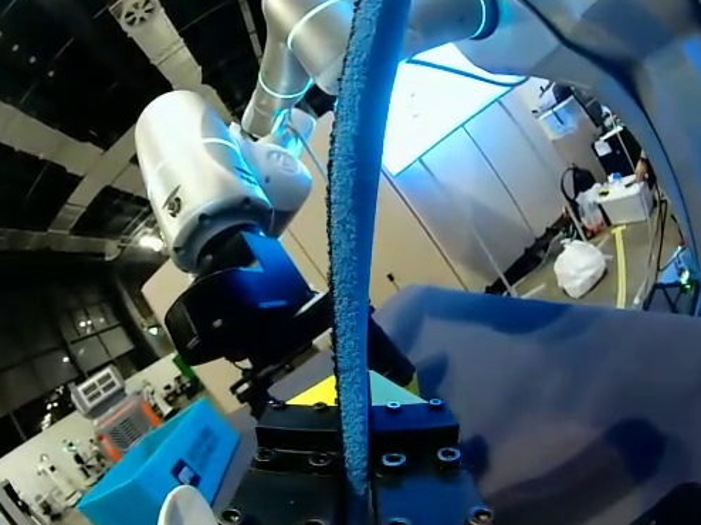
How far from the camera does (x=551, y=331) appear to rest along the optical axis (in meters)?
0.292

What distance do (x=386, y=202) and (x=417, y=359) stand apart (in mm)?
1734

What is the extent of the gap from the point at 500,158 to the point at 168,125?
2.503 metres

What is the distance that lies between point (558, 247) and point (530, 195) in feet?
1.727

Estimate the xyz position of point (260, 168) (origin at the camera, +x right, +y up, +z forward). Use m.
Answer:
(-0.098, 0.102, 0.304)

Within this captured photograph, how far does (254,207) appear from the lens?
0.222 metres

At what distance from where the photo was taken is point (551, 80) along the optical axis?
0.339m

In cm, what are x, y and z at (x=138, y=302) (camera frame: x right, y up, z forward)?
(-514.5, -99.5, 591.1)

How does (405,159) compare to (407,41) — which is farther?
(405,159)

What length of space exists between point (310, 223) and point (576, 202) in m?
2.080

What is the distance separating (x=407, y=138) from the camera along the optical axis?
1743mm

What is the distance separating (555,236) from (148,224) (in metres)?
7.507

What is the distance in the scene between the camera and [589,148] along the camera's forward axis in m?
1.815

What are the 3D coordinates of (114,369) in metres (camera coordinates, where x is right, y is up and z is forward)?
(-2.534, -1.152, 2.318)

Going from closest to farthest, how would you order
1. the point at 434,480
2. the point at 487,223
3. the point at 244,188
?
the point at 434,480 < the point at 244,188 < the point at 487,223

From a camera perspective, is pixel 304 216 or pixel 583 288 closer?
pixel 583 288

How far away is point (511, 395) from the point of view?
0.840ft

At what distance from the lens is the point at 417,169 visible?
2.111 meters

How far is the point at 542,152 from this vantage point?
2.199m

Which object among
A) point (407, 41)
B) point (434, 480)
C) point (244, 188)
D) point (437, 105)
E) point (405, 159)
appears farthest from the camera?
point (405, 159)

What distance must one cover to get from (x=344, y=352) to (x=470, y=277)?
2.320 meters

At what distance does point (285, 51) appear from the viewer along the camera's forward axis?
318mm

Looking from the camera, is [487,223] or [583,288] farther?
[487,223]
